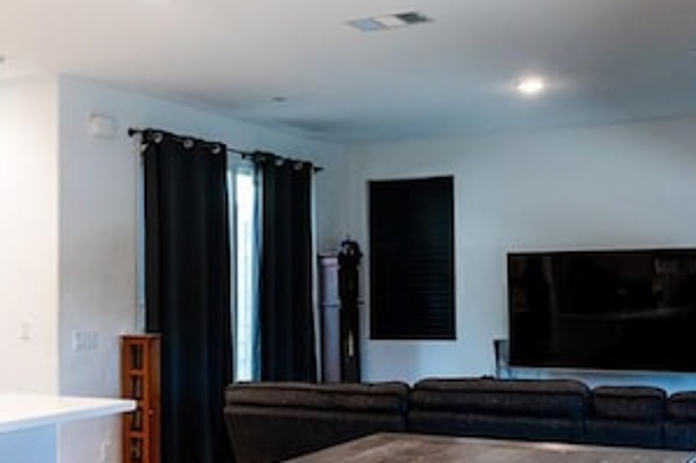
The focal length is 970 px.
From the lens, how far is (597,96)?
6.43 m

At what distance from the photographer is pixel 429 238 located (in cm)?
825

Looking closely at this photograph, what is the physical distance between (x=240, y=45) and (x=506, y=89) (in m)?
2.02

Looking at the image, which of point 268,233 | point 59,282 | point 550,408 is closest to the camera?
point 550,408

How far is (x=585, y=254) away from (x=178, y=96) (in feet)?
10.6

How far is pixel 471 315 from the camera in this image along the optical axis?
8.05 m

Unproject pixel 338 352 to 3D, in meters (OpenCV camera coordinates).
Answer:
(-0.08, 1.01, 8.02)

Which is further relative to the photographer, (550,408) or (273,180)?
(273,180)

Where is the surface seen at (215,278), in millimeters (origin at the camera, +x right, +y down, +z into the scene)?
(-905, 318, 6551)

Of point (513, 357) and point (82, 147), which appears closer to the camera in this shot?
point (82, 147)

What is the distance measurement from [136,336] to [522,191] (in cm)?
350

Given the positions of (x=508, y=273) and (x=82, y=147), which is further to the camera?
(x=508, y=273)

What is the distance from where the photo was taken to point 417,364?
824 cm

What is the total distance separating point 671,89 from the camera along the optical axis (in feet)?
20.5

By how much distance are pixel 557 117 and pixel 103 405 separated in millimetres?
4595

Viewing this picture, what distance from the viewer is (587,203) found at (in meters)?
7.64

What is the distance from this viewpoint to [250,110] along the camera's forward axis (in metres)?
6.73

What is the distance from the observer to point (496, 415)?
394cm

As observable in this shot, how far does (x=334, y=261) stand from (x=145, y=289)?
2.26 metres

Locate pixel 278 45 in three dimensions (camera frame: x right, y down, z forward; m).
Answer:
(-0.36, -0.95, 4.93)

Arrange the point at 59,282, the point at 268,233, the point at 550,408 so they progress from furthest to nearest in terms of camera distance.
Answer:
the point at 268,233, the point at 59,282, the point at 550,408

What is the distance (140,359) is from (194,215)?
1087mm

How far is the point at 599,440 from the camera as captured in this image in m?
3.80
